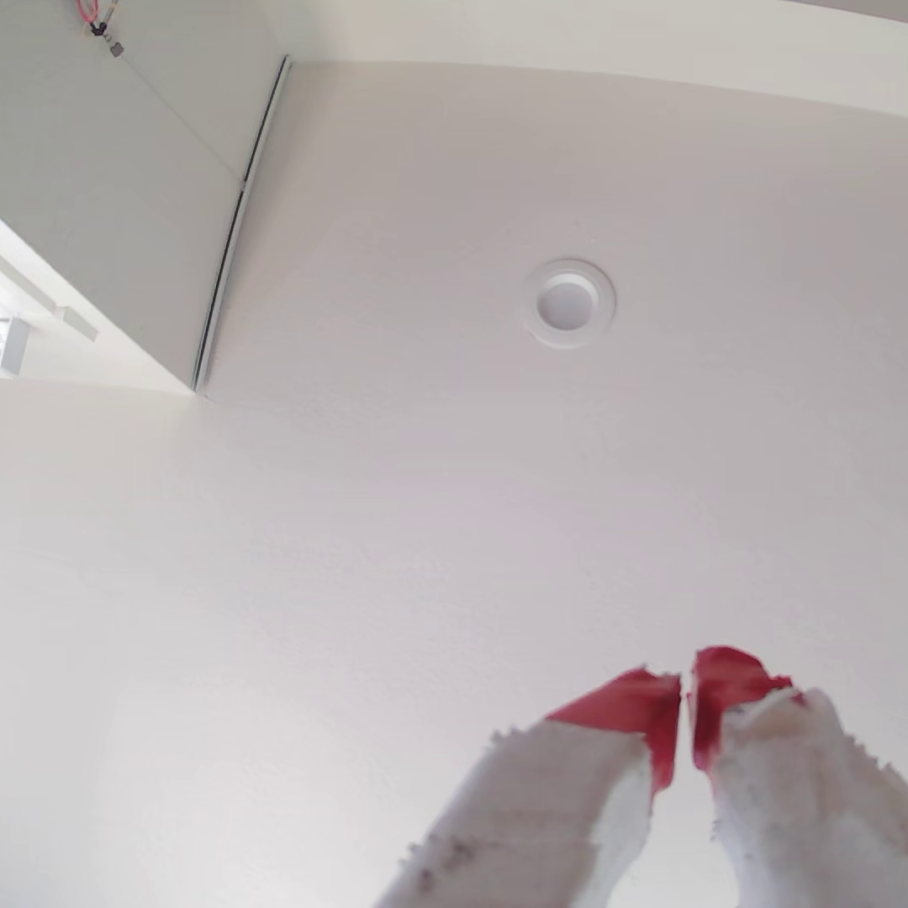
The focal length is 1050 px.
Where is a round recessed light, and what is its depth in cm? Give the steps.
Pixel: (567, 301)
Edge pixels: (520, 303), (615, 303)
Apparent span = 615 - 520 = 95 px
True span ≈ 12.2 cm
Distance = focal length · true span / apparent span = 1050 · 12.2 / 95 = 134.8 cm
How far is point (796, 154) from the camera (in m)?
1.36
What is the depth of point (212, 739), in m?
1.25
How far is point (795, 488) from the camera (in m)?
1.28
